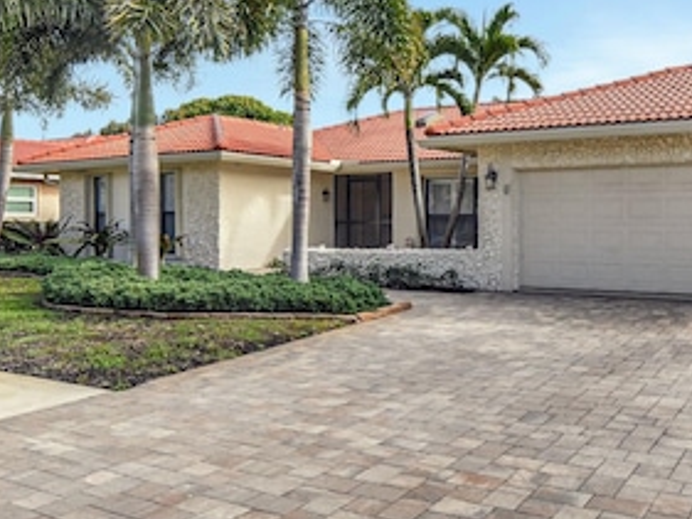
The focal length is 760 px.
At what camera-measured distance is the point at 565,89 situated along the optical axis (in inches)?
684

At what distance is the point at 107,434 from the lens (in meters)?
5.93

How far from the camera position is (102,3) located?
13849 mm

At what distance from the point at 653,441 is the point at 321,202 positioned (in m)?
16.7

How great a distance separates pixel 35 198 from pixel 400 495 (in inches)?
1110

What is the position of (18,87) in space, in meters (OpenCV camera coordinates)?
(-8.34, -4.45, 20.01)

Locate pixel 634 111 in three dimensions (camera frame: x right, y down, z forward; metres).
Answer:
(5.32, -2.72, 13.44)

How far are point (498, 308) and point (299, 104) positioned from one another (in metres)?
4.86

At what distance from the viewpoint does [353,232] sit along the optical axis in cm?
2168

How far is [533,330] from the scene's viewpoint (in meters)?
10.2

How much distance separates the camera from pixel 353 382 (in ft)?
24.3

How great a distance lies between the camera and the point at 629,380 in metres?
7.22

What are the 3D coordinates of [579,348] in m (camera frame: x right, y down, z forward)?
(2.82, 1.06, 8.90)

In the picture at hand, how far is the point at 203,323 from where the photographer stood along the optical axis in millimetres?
10870

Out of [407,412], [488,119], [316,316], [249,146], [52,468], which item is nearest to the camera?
[52,468]

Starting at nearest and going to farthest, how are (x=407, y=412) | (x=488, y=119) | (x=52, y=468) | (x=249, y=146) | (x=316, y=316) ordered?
1. (x=52, y=468)
2. (x=407, y=412)
3. (x=316, y=316)
4. (x=488, y=119)
5. (x=249, y=146)

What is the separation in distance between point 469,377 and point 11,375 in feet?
15.3

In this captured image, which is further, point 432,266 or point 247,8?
point 432,266

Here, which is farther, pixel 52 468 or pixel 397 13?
pixel 397 13

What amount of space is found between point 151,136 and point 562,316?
24.9 feet

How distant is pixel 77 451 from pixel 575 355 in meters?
5.37

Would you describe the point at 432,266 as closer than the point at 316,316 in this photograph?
No

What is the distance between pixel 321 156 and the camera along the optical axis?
20974mm
